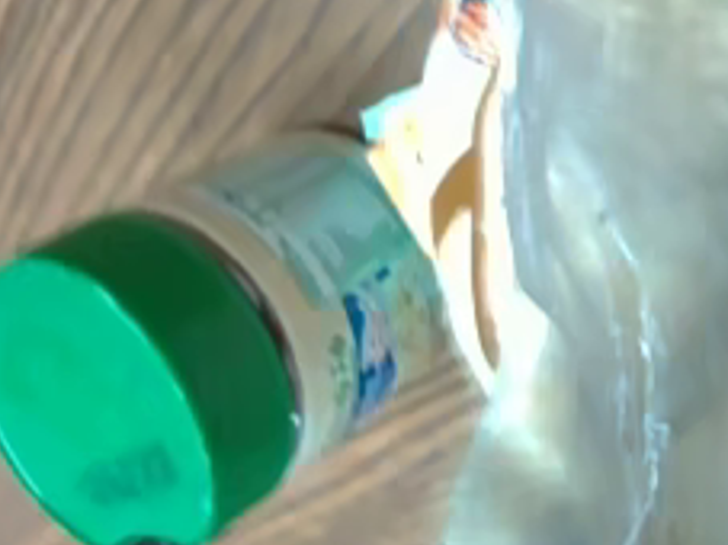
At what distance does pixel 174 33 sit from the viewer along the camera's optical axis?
268 millimetres

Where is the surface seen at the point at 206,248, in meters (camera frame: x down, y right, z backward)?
(-0.005, -0.028, -0.195)

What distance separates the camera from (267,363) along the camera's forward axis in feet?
0.64

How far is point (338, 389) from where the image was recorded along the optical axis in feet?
0.68

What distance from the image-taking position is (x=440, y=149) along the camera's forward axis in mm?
220

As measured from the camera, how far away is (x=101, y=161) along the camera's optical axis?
1.003 ft

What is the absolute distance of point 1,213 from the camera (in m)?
0.34

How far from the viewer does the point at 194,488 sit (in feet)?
0.63

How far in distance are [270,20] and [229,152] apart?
0.132 feet

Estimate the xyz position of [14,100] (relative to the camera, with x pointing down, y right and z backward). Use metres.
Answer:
(-0.051, -0.101, -0.319)

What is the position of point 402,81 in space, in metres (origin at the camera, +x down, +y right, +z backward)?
(-0.043, 0.009, -0.231)

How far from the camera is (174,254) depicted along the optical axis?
0.19 metres

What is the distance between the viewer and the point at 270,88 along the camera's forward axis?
0.26 m
